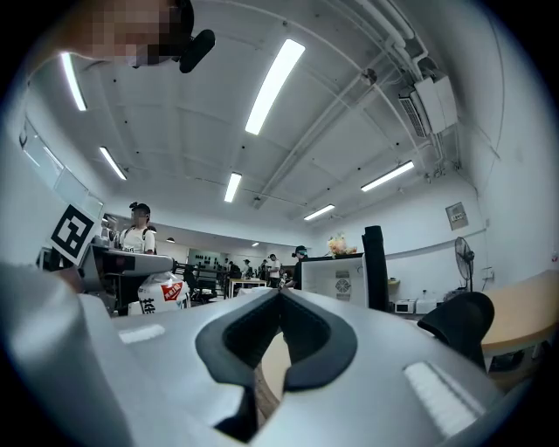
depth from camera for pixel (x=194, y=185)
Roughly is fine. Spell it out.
Four hundred three centimetres

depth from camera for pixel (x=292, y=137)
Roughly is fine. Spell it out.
Two hundred thirty-five centimetres

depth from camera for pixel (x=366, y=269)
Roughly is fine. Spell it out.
Twenty-two centimetres

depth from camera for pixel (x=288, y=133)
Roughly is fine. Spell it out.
Two hundred twenty-six centimetres

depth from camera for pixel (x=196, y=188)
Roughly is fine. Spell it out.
Four hundred sixteen centimetres

